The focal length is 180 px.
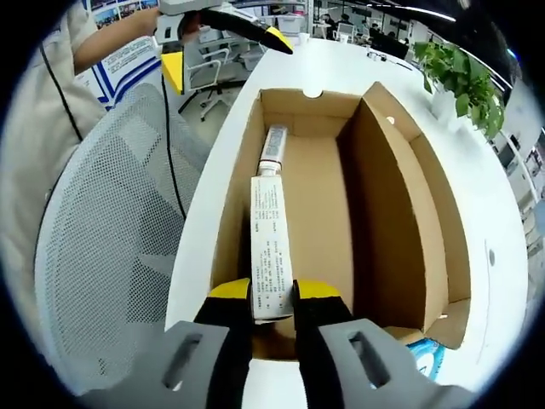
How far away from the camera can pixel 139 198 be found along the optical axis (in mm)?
189

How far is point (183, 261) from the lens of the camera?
7.63 inches

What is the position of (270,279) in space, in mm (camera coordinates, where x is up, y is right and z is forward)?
(-52, -2, 111)

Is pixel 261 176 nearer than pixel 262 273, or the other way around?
pixel 262 273

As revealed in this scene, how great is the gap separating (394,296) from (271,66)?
68.8cm

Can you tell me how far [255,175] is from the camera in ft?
0.72

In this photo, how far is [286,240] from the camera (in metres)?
0.13

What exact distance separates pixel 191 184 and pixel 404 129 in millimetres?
390

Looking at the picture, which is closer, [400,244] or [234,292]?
[234,292]

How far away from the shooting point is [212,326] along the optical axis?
5.5 centimetres

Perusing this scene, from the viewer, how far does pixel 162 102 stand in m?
0.20

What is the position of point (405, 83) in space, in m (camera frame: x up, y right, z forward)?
(0.524, 0.587, 0.499)

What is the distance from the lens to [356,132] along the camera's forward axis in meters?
0.23

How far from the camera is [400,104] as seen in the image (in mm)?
206

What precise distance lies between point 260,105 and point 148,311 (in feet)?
1.08

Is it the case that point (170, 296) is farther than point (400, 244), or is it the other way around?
point (170, 296)

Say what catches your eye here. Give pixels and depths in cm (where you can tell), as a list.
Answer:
- tube [273, 148]: 23.4 cm
- white desk [477, 170]
- long white carton [272, 256]: 12.1 cm

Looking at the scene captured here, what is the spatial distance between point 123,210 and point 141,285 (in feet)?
0.33
